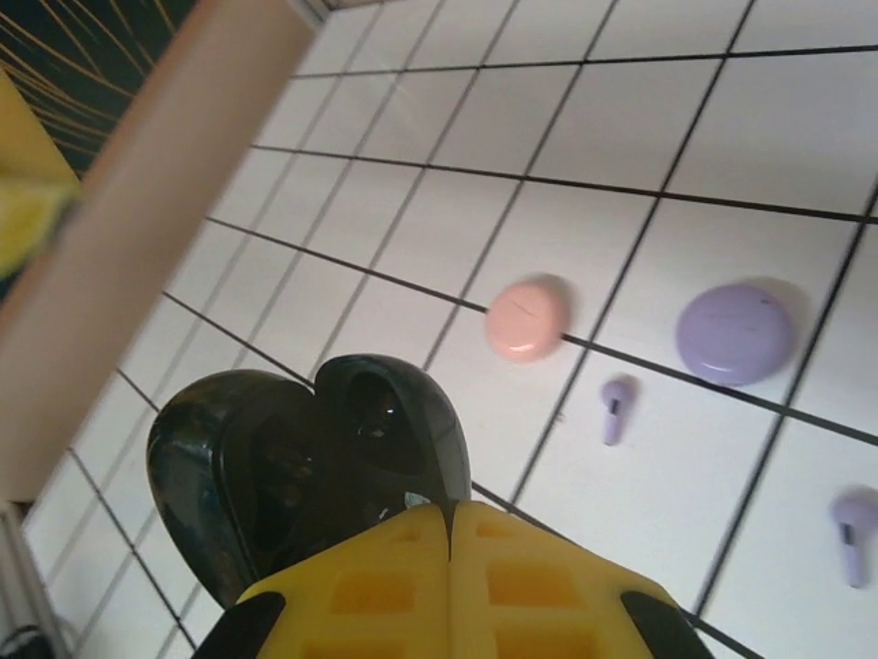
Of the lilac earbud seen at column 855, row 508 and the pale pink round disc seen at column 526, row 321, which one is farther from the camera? pale pink round disc
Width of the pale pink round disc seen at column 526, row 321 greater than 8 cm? No
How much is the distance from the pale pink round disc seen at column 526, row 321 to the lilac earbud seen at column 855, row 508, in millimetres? 170
